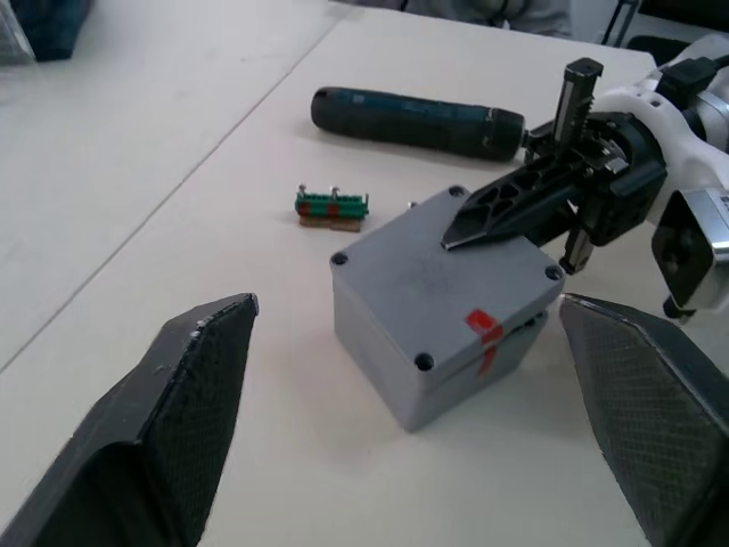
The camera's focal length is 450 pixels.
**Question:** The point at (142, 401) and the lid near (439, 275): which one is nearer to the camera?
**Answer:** The point at (142, 401).

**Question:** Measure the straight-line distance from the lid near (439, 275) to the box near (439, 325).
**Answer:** Approximately 0.023 m.

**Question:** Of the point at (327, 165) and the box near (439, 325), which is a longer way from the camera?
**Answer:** The point at (327, 165).

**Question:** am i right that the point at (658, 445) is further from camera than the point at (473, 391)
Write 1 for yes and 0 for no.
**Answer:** 0

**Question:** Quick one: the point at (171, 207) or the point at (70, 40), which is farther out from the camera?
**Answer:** The point at (70, 40).

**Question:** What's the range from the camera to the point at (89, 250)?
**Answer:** Approximately 0.278 m.

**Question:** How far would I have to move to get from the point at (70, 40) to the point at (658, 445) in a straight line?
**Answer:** Approximately 0.560 m.

